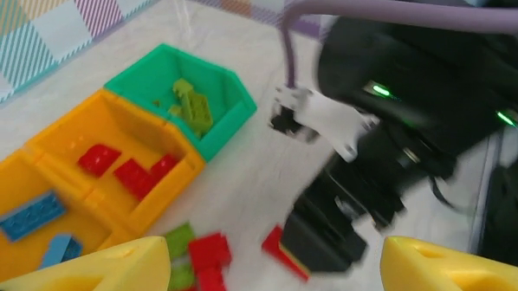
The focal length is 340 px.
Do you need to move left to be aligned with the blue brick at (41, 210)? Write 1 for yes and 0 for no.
1
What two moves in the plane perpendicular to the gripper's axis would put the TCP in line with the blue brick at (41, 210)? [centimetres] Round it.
left: 28 centimetres, down: 20 centimetres
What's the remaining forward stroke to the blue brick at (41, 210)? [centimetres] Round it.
25 centimetres
